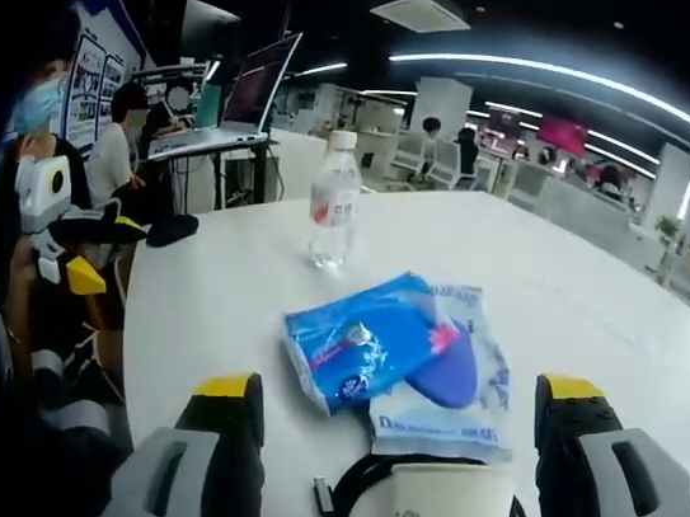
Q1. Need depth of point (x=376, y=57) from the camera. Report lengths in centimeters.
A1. 425.9 cm

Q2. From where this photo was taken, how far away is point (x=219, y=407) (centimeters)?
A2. 7.8 cm

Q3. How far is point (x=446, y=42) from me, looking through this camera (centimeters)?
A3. 301.5 cm

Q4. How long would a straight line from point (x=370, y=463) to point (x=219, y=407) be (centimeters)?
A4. 12.1 cm

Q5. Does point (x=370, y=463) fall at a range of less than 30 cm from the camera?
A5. yes

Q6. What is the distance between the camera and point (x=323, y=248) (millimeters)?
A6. 351 mm

